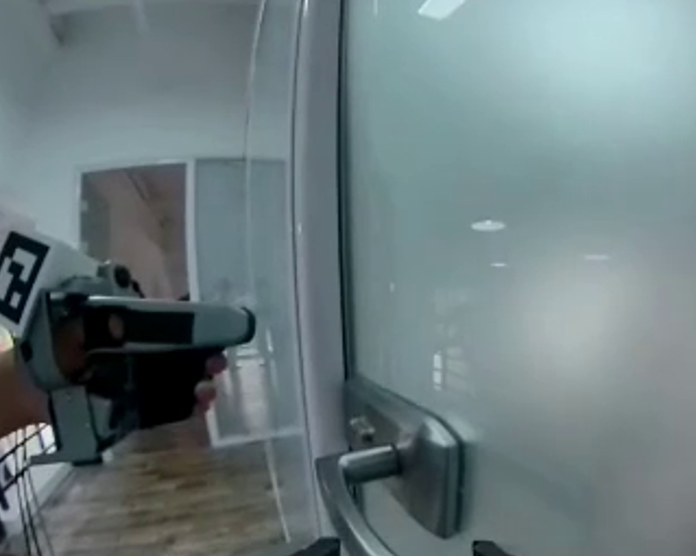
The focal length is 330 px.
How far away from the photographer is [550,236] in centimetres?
11.4

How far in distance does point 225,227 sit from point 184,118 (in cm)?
97.4

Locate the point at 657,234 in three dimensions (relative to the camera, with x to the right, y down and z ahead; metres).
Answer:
(0.087, -0.019, 0.075)

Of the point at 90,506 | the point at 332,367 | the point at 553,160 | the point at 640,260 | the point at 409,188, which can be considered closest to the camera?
the point at 640,260

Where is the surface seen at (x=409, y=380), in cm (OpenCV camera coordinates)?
(4.0, 6.6, 20.6)

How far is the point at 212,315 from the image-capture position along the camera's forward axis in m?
0.210

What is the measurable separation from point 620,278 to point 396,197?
165 mm

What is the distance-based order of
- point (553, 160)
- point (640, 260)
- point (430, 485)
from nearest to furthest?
point (640, 260) < point (553, 160) < point (430, 485)

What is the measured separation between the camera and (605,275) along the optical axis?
0.297 ft

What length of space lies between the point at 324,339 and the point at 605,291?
241 mm

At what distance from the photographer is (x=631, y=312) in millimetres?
80

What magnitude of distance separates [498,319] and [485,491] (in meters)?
0.090

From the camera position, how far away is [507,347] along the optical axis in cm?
13.1

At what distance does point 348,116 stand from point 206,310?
0.716ft

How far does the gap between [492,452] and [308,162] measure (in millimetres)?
284

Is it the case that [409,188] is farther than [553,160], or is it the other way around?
[409,188]

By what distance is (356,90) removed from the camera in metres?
0.300

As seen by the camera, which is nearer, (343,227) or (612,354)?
(612,354)

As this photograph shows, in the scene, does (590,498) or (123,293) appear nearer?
(590,498)

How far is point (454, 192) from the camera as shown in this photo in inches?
6.76

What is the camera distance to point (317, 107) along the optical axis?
323 mm

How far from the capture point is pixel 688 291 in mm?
65

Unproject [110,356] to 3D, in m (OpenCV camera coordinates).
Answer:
(-0.175, 0.046, 0.214)
